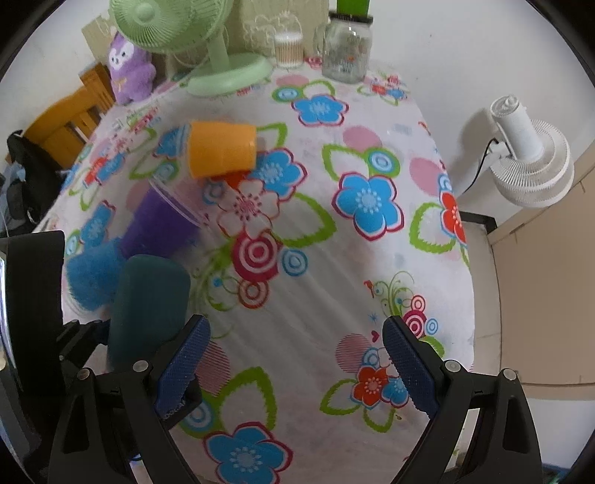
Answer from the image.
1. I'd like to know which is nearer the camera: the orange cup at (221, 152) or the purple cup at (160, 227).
The nearer one is the purple cup.
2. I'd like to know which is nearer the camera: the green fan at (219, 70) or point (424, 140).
The nearer one is point (424, 140).
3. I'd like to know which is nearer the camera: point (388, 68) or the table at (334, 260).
The nearer one is the table at (334, 260).
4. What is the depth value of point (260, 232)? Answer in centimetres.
Looks like 22.6 cm.
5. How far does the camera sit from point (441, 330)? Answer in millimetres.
I'd say 189 mm.
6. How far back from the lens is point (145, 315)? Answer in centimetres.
13.1 cm, roughly.
